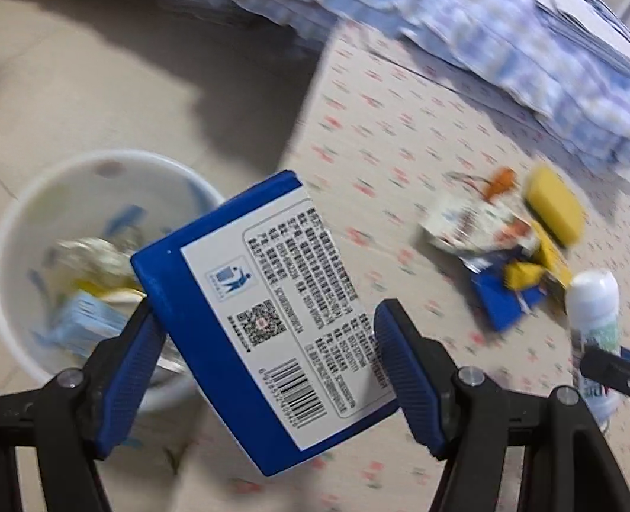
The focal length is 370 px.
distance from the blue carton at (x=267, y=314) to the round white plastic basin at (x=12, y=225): 21.0 centimetres
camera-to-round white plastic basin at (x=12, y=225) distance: 18.5 centimetres
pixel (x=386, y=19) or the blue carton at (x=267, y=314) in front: the blue carton at (x=267, y=314)
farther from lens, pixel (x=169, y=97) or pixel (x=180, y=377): pixel (x=169, y=97)
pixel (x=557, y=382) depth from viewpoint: 28.2 centimetres
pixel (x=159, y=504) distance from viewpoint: 38.1 centimetres
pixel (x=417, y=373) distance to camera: 8.5 centimetres
